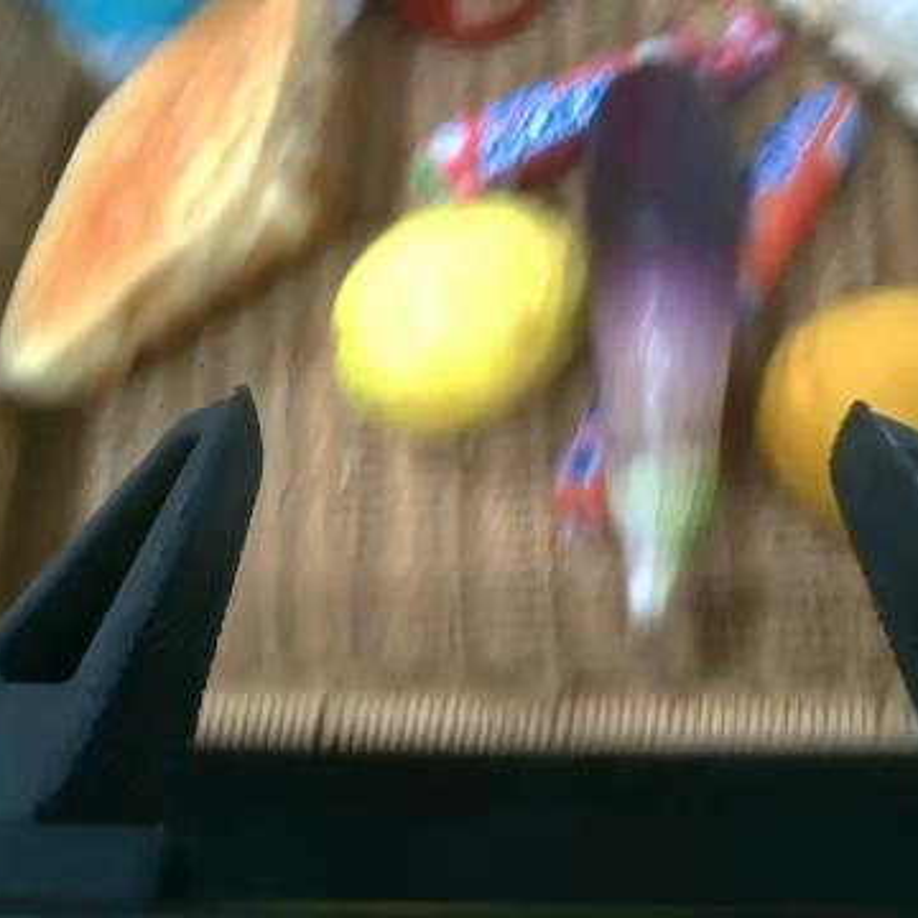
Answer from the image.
- Would a ruler show the purple eggplant near (661, 164) as wider than 2 centimetres? Answer yes or no.
- yes
